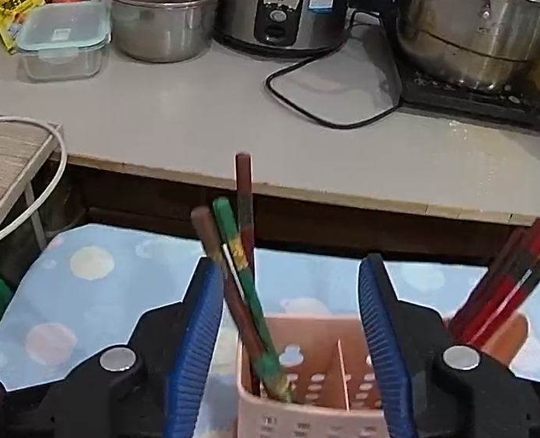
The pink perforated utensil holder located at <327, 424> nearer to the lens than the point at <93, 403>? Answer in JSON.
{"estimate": false}
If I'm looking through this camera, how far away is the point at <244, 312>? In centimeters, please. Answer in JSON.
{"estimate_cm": 25}
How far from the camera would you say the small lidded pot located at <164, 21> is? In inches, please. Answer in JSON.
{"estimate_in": 26}
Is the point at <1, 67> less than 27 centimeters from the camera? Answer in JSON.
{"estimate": false}
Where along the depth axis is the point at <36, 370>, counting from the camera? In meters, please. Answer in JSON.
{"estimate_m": 0.37}
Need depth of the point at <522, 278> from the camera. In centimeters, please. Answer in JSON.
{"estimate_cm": 24}
